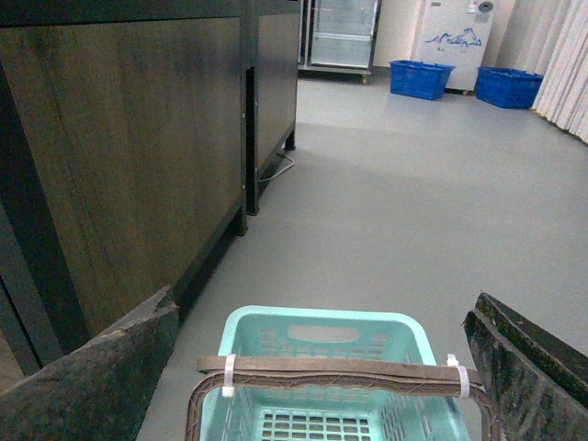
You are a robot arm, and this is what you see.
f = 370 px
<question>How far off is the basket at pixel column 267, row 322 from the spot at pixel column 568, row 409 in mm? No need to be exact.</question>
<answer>512 mm</answer>
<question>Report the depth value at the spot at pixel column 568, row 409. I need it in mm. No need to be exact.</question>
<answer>67 mm</answer>
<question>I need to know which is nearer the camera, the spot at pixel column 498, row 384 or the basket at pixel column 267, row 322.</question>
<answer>the spot at pixel column 498, row 384</answer>
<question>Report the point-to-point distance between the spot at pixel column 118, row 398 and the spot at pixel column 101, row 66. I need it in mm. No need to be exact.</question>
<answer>426 mm</answer>
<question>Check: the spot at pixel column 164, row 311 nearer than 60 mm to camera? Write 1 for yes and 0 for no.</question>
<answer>0</answer>
